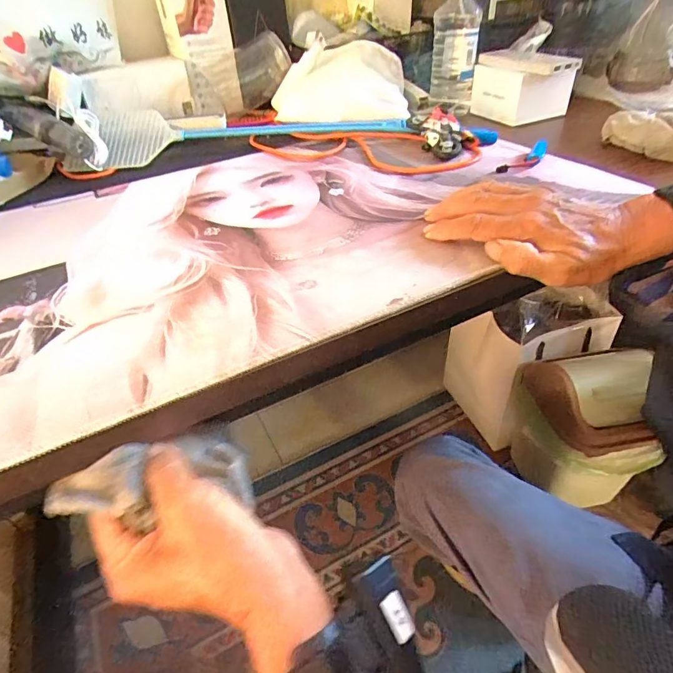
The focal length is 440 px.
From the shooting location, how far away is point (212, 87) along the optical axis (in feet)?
2.368

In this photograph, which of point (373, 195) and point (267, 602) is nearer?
point (267, 602)

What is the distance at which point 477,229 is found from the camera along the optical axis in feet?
1.214

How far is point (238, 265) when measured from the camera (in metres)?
0.384

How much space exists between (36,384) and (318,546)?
79.6 cm

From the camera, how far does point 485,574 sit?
0.478 m

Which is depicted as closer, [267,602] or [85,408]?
[267,602]

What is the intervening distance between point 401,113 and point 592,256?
415mm

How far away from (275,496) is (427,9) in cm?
112.4

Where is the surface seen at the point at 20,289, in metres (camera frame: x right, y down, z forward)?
(-0.270, -0.040, 0.376)

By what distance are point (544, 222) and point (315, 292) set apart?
0.191 meters

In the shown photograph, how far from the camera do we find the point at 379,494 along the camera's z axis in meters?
1.042

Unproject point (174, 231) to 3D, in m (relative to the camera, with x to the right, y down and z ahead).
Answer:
(-0.163, -0.106, 0.442)

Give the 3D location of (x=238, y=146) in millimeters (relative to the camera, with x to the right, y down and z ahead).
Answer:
(-138, -269, 624)

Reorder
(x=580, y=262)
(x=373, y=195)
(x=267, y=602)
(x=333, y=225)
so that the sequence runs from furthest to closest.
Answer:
(x=373, y=195)
(x=333, y=225)
(x=580, y=262)
(x=267, y=602)

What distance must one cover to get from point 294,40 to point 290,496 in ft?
3.061

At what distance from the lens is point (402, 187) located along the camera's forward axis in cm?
49.5

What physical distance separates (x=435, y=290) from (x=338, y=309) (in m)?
0.077

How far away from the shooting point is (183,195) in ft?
1.661

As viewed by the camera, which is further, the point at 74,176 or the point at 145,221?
the point at 74,176

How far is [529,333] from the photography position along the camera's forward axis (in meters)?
0.945

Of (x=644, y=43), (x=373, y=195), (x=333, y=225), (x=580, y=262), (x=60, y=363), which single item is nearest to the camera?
(x=60, y=363)

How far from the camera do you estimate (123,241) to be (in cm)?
43.3
